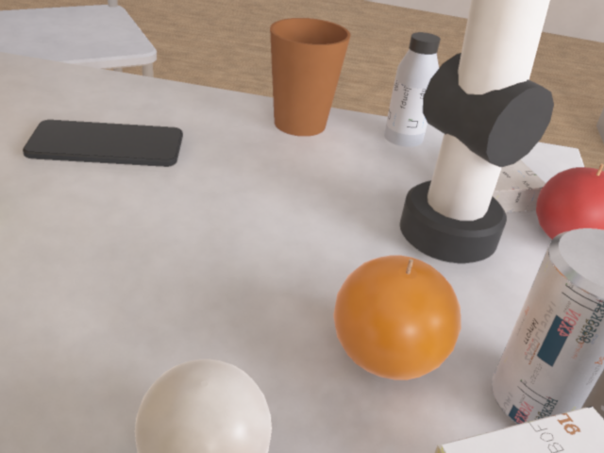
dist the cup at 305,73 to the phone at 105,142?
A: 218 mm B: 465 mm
A
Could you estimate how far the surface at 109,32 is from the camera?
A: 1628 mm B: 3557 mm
A
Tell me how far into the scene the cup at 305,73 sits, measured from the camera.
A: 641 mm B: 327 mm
A
